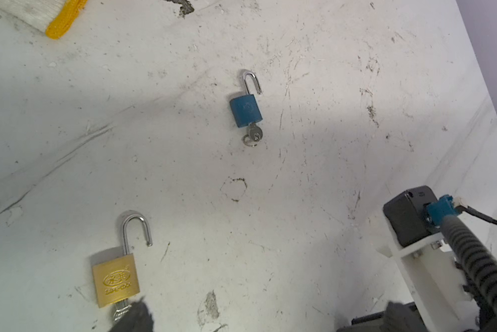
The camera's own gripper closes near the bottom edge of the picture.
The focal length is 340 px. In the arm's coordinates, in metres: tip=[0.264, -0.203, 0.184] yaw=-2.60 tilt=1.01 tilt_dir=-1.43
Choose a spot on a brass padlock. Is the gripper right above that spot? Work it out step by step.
Brass padlock: pixel (116, 277)
Going straight down, the gripper lands at: (136, 310)
Error right in the image ≈ -0.017 m
Error up in the image ≈ 0.017 m
Image right, in the arm's axes = (cos(yaw), sin(yaw)) = (cos(-2.60), sin(-2.60)) = (-0.857, -0.516)
Image up, in the arm's axes = (-sin(yaw), cos(yaw)) = (0.516, -0.857)
Move = error right × image right + error up × image up = -0.017 × (-0.857, -0.516) + 0.017 × (0.516, -0.857) = (0.023, -0.006) m
New position = tip + move = (0.264, -0.203) + (0.023, -0.006) = (0.287, -0.209) m
Distance to move = √(0.023² + (-0.006)²) = 0.024 m
Lined up (within 0.02 m)? 0.024 ≥ 0.02, so no
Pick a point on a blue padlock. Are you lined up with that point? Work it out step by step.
Blue padlock: pixel (246, 109)
Going straight down, the gripper lands at: (136, 310)
Error right in the image ≈ 0.068 m
Error up in the image ≈ 0.150 m
Image right, in the arm's axes = (cos(yaw), sin(yaw)) = (cos(-2.60), sin(-2.60)) = (-0.857, -0.516)
Image up, in the arm's axes = (-sin(yaw), cos(yaw)) = (0.516, -0.857)
Move = error right × image right + error up × image up = 0.068 × (-0.857, -0.516) + 0.150 × (0.516, -0.857) = (0.019, -0.164) m
New position = tip + move = (0.264, -0.203) + (0.019, -0.164) = (0.283, -0.367) m
Distance to move = √(0.019² + (-0.164)²) = 0.165 m
Lined up (within 0.02 m)? 0.165 ≥ 0.02, so no
